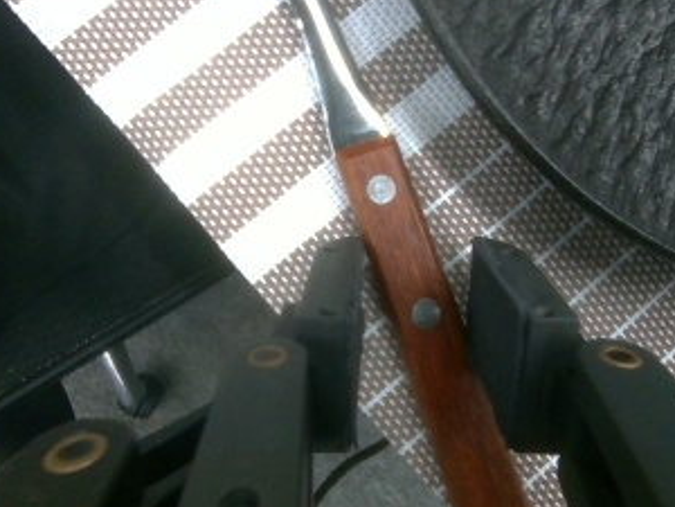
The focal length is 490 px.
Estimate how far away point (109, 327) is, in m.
0.265
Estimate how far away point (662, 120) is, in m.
0.103
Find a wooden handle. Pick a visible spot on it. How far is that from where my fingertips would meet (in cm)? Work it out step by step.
Where the fingertips would meet: pixel (411, 281), depth ≈ 11.2 cm
Wooden handle: pixel (473, 460), depth ≈ 9.2 cm
Ahead = object depth − fingertip depth = 9.2 − 11.2 = -2.0 cm
Right of the fingertips ≈ 1.0 cm
Down from the fingertips ≈ 3.3 cm
Distance = √(ahead² + right² + down²) = √((-2.0)² + 1.0² + 3.3²) = 4.0 cm
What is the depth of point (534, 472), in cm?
10.0
